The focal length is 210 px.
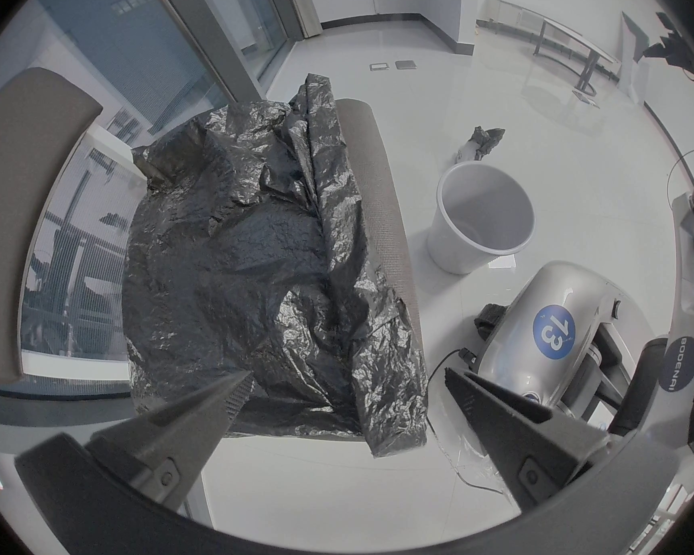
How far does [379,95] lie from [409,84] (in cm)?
20.5

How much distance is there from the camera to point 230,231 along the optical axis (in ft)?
0.58

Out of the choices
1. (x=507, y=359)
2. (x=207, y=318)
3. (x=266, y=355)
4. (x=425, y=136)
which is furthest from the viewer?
(x=425, y=136)

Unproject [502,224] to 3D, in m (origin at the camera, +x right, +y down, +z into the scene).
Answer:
(0.402, -0.133, 0.454)

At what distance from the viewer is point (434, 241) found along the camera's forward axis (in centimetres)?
51.9

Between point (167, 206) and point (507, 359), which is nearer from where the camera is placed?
point (167, 206)

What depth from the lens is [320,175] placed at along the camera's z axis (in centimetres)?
15.9

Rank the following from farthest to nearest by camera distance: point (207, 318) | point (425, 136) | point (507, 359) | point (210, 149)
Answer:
point (425, 136), point (507, 359), point (210, 149), point (207, 318)

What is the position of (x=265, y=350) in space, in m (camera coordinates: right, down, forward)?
(-0.050, 0.045, 0.118)

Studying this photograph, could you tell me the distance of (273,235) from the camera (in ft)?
0.54

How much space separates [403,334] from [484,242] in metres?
0.60

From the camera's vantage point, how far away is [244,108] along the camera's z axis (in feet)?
0.61

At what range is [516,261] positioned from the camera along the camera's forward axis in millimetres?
545

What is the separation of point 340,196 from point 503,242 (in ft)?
1.60

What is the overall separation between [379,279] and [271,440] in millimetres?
705

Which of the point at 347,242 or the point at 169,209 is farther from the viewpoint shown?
the point at 169,209

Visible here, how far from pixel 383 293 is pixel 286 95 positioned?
1477 millimetres

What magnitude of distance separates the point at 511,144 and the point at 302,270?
105.2cm

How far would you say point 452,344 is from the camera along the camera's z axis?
526mm

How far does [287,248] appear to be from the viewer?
15.5 centimetres

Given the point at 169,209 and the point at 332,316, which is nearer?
the point at 332,316

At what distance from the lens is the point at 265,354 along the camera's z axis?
0.12 meters

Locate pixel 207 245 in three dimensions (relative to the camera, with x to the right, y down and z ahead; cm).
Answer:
(-13.5, -3.1, 17.7)
